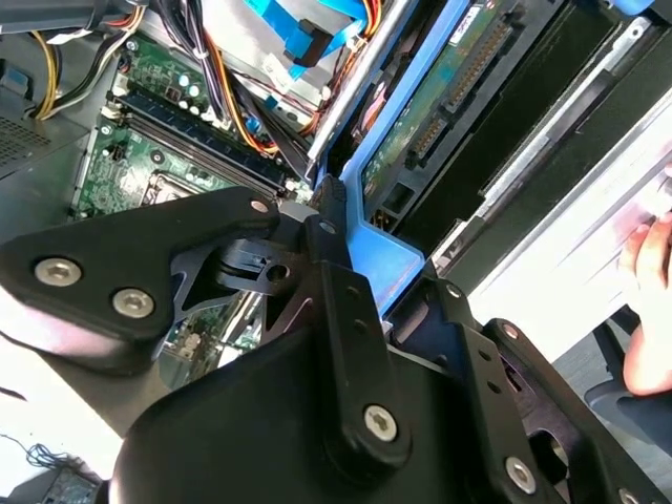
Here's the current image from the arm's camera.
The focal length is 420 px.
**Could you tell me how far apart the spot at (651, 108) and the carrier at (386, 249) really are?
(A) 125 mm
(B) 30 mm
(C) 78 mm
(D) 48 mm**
A

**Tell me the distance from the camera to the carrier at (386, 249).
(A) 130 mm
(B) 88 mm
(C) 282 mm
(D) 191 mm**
A

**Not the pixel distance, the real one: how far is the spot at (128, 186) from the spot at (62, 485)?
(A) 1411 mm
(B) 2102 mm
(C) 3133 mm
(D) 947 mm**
B

